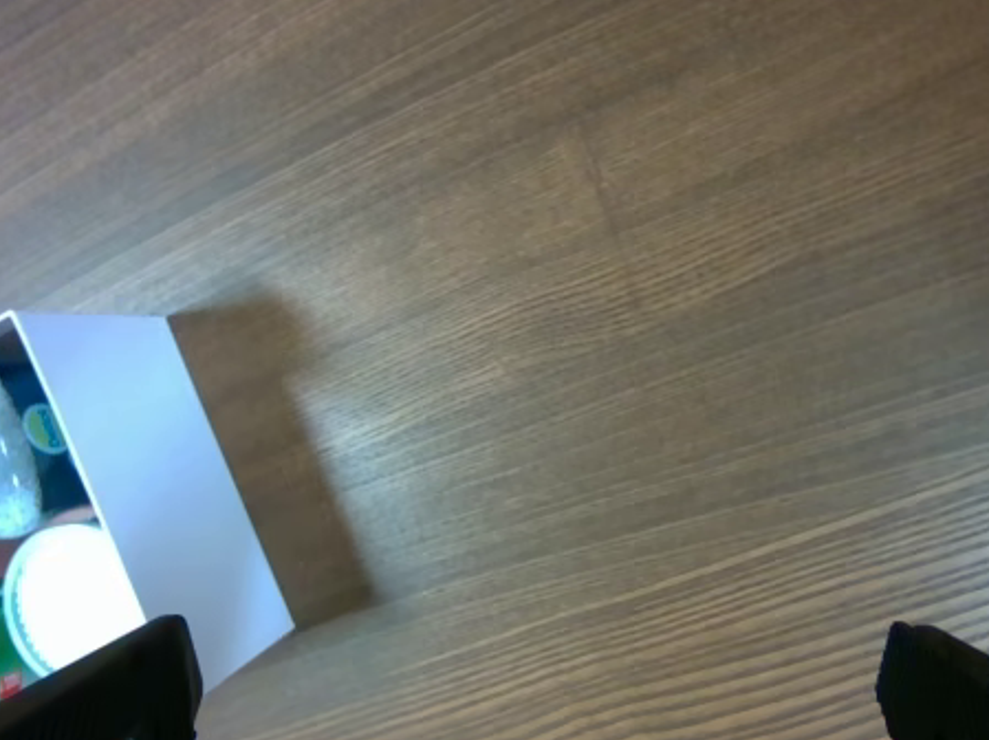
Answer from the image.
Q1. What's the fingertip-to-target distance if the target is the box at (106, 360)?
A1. It's 33.8cm.

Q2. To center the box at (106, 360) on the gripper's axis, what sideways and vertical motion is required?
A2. Go 22.2cm to the left and 5.8cm down.

